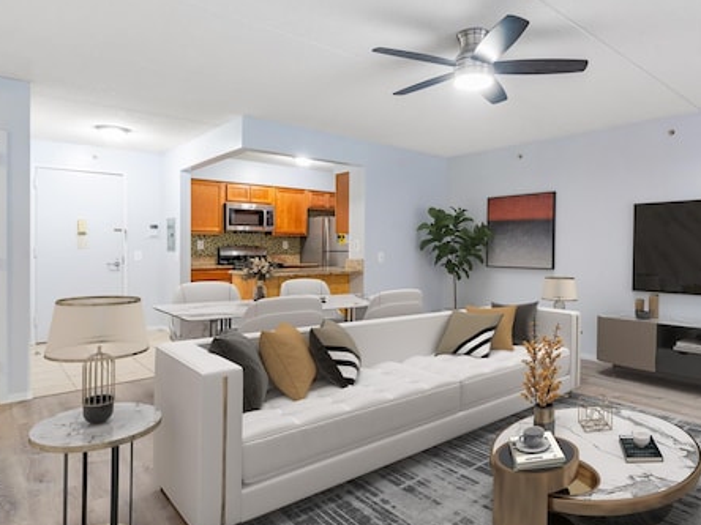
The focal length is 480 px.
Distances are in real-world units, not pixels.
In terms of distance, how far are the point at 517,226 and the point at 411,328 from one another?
2842 mm

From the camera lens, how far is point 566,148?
17.5 ft

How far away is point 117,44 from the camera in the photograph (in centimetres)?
335

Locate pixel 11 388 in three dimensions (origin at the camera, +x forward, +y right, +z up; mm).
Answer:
(4228, -2666, -1004)

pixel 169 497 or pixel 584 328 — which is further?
pixel 584 328

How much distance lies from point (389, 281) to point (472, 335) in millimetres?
2657

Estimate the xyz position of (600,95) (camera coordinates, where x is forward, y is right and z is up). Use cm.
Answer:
(389, 213, 143)

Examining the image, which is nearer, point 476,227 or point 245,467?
point 245,467

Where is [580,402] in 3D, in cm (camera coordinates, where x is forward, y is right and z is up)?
(372, 185, -113)

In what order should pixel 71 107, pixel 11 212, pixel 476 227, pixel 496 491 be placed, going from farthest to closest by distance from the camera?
pixel 476 227, pixel 71 107, pixel 11 212, pixel 496 491

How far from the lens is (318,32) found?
2.98 meters

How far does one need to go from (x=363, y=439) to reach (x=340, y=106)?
3107mm

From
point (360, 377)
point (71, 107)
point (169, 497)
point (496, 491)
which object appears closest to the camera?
point (496, 491)

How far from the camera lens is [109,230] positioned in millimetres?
6860

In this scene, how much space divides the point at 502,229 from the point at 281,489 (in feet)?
15.3

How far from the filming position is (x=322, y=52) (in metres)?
3.30

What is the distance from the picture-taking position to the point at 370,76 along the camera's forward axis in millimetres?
3716

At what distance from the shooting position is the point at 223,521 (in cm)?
215

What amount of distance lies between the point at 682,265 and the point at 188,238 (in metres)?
5.78

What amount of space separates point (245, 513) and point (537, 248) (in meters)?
4.60

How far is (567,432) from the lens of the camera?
246 centimetres

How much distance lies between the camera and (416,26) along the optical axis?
2.79m

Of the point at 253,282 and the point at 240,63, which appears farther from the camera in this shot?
the point at 253,282
